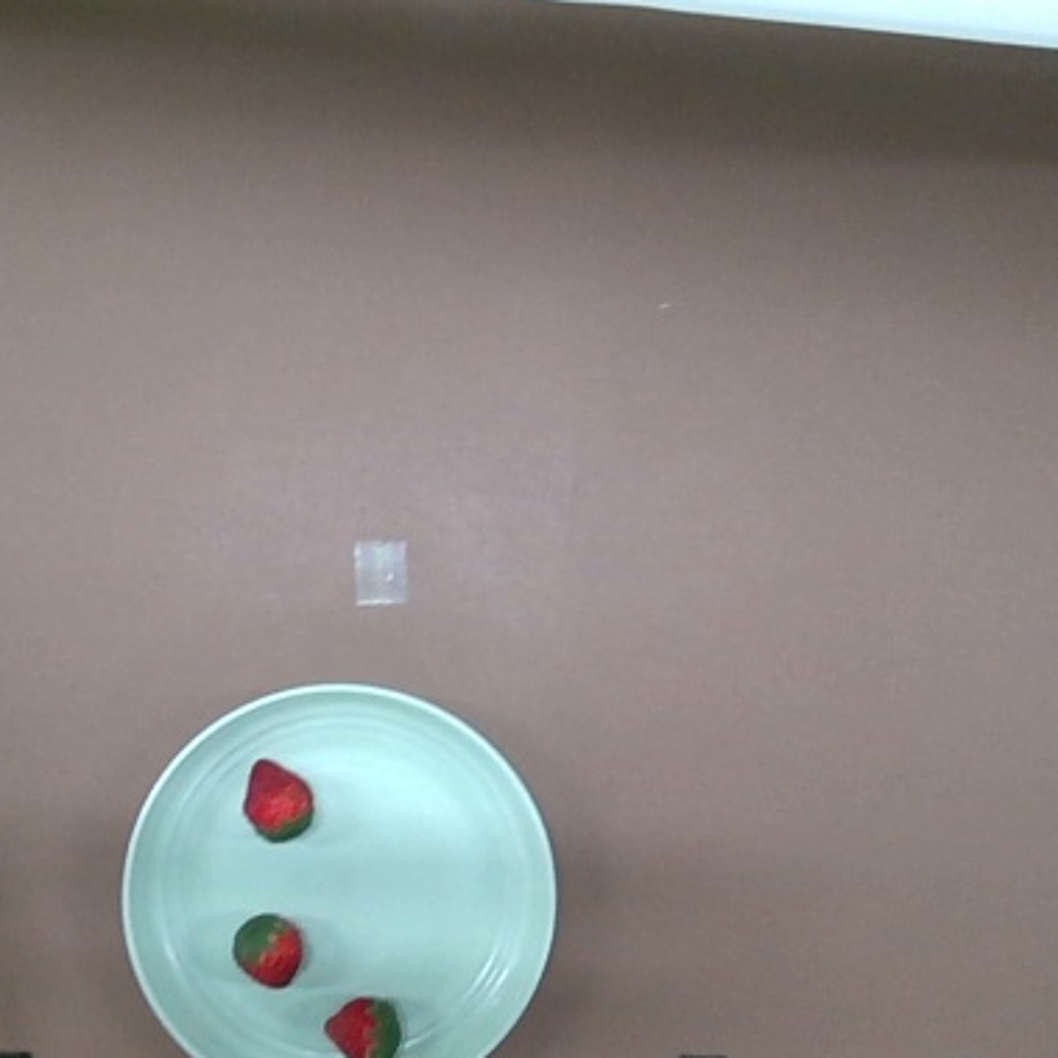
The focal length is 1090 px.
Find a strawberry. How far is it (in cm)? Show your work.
Location: (367, 1028)
Opposite edges: (343, 1004), (392, 1054)
Apparent size = sqrt((392 - 343)^2 + (1054 - 1004)^2) = 70 px
Physical size ≈ 3.2 cm
Distance = focal length * physical size / apparent size = 1090 * 3.2 / 70 = 49.8 cm
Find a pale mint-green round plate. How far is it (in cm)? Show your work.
Location: (414, 883)
Opposite edges: (124, 898), (554, 898)
Apparent size = 554 - 124 = 430 px
Physical size ≈ 19.7 cm
Distance = focal length * physical size / apparent size = 1090 * 19.7 / 430 = 49.9 cm
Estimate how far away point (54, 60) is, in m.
0.517
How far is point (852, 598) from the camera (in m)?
0.520
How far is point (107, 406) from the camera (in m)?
0.518
